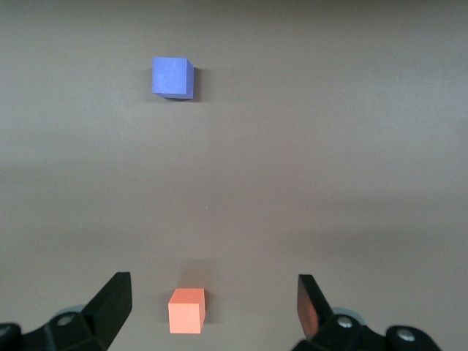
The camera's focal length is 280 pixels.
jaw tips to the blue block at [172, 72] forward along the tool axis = 0.345 m
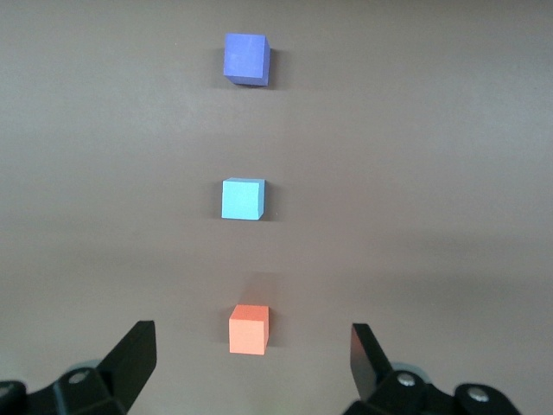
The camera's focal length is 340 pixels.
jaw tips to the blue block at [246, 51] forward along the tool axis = 0.360 m
